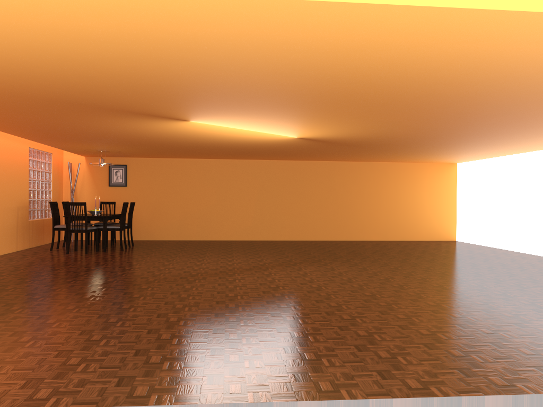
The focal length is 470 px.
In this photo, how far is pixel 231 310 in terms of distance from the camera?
3.64m

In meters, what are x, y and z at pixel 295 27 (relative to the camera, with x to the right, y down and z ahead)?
(0.12, -0.87, 2.32)

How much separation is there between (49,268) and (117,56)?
3.76m

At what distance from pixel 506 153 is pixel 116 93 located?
22.9ft

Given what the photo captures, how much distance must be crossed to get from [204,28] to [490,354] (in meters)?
2.36

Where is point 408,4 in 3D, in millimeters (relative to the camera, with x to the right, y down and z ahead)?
(596, -866, 2045)

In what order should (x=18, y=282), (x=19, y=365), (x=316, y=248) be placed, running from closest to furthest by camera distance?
(x=19, y=365) < (x=18, y=282) < (x=316, y=248)

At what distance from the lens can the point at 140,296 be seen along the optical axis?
414 cm

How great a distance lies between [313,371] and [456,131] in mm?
4230

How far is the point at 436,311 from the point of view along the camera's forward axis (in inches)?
145

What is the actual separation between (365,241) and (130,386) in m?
8.32

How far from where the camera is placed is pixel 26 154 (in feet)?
25.8

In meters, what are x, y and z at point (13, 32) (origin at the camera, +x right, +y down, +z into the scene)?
(-1.33, -0.88, 2.42)

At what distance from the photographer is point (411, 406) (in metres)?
2.06

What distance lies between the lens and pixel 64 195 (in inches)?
379

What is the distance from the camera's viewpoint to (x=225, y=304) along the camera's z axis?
3.84 metres

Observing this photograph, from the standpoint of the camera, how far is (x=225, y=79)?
334cm

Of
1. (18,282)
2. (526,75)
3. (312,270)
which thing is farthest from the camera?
(312,270)

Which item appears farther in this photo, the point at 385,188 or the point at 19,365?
the point at 385,188

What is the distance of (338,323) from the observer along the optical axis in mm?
3296

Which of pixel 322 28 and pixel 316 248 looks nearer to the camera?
pixel 322 28

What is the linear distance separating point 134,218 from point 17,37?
7.50m

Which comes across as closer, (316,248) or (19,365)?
(19,365)
